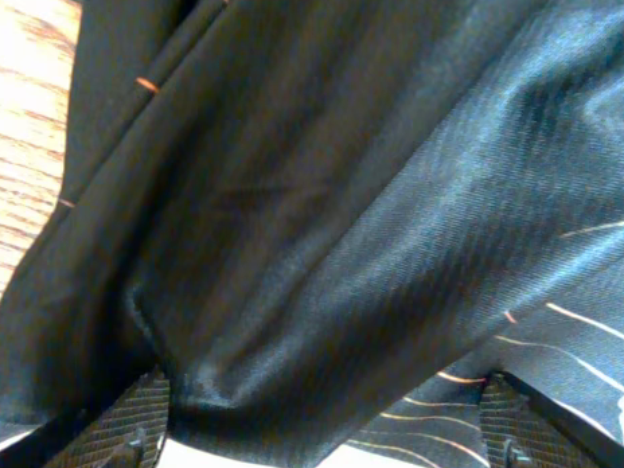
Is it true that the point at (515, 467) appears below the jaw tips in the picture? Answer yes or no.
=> Yes
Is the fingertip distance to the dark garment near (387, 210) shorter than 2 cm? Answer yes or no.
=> No
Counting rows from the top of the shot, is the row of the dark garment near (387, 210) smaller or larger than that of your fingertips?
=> Smaller
